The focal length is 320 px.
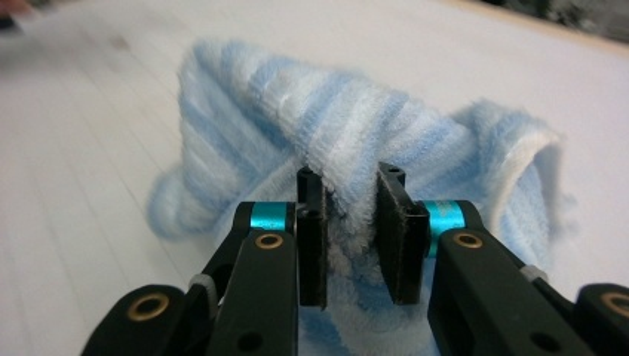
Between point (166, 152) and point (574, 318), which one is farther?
point (166, 152)

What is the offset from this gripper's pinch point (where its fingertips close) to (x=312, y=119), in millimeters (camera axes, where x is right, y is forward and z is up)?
(-9, 11, 29)

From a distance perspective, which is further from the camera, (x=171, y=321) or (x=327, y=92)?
(x=327, y=92)

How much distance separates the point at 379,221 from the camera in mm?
101

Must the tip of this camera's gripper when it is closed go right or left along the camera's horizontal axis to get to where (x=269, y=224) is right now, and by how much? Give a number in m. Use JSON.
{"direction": "left", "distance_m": 0.020}

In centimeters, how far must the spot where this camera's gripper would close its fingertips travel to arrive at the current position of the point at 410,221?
3.8

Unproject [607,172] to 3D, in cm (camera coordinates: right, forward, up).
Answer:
(19.3, 21.0, 0.3)

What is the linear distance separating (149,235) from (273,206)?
5.62 inches

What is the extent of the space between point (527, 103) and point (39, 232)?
1.196ft

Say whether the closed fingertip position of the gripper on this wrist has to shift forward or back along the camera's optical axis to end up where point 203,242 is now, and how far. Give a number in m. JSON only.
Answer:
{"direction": "forward", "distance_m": 0.078}

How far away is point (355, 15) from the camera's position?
1.279 feet

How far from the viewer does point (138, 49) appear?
1.176 feet

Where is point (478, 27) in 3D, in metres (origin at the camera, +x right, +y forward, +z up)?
(0.182, 0.355, 0.167)

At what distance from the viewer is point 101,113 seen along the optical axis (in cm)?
28.1

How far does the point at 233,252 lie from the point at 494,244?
57 mm

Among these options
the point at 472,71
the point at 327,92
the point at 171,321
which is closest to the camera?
the point at 171,321

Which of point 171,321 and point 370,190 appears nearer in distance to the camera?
point 171,321

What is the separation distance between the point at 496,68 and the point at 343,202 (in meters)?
0.273

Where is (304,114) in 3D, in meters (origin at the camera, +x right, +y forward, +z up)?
(-0.004, 0.125, 0.024)

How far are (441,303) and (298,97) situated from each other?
0.092 metres

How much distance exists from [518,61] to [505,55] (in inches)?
0.56

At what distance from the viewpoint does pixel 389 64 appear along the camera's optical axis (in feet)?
1.020

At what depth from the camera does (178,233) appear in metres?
0.195

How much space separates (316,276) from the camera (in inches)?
3.24

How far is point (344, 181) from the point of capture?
4.12 inches

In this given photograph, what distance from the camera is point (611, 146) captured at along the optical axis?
0.226 metres

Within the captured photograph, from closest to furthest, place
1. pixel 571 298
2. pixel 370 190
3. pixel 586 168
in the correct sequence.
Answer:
pixel 370 190 → pixel 571 298 → pixel 586 168
